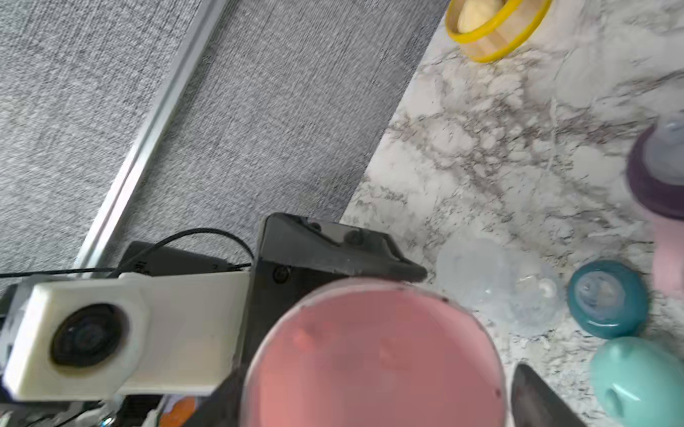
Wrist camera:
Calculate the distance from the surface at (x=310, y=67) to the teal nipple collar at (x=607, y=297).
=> 646 mm
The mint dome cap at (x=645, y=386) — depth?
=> 229 mm
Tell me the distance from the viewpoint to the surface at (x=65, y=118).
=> 602 mm
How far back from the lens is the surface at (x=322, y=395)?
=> 95 mm
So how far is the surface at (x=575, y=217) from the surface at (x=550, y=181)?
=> 56 mm
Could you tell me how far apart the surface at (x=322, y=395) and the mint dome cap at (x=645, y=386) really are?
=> 276 mm
